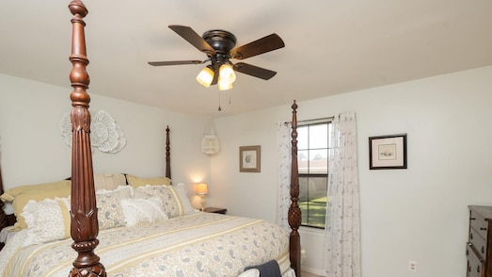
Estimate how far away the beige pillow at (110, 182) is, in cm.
299.0
